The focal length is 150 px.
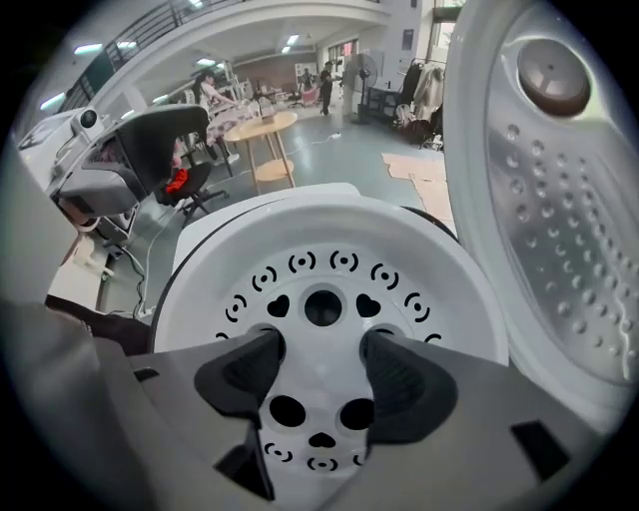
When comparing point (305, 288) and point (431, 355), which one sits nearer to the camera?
point (431, 355)

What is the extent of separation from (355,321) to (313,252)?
2.19 inches

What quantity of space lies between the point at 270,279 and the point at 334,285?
0.046 metres

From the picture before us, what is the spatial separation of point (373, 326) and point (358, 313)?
1.3cm

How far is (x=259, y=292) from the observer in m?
0.101

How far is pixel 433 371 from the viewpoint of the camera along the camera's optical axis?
4.1 cm

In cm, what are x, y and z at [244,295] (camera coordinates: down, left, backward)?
(2.5, 6.0, -10.0)

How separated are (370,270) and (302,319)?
5.7 centimetres

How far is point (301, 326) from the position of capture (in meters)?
0.097

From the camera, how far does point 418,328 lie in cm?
9.1

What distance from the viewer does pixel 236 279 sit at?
0.328 feet

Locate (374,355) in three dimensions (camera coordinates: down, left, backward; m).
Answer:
(0.055, -0.028, -0.079)

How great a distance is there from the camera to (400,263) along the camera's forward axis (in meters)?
0.099

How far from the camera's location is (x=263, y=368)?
7.3cm

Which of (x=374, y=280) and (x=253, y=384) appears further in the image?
(x=374, y=280)

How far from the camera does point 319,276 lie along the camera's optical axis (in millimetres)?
103

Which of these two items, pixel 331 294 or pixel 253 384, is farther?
pixel 331 294

